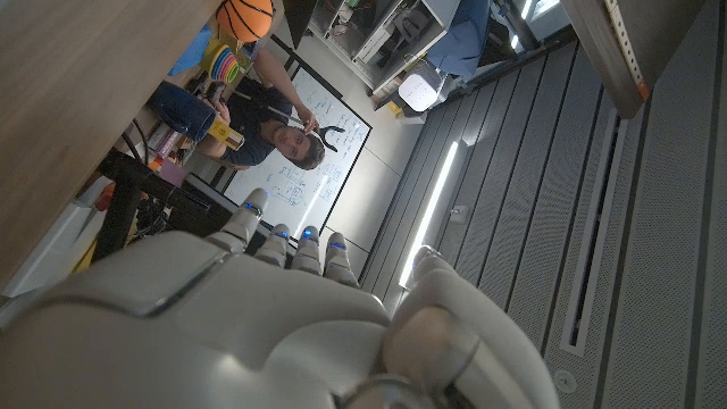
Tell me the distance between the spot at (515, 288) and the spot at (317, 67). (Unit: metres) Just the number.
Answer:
2.2
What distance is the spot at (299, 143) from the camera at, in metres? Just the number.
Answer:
1.3
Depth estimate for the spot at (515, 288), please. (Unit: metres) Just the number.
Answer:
1.4
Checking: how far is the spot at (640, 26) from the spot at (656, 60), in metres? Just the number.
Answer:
0.2
